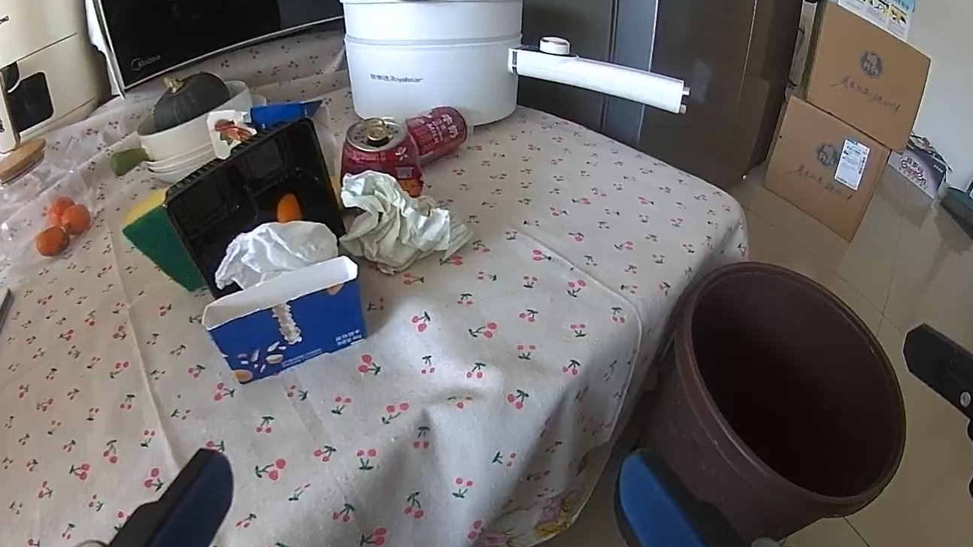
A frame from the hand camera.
Q1. In the real world, how long is the torn blue carton at pixel (304, 314)?
A1. 90mm.

Q2. So how far away from us is the torn blue carton at pixel (304, 314) in this picture?
A2. 263mm.

Q3. Can you tell me which is farther away, the white tissue at pixel (397, 229) or the squash at pixel (192, 97)?
A3. The squash.

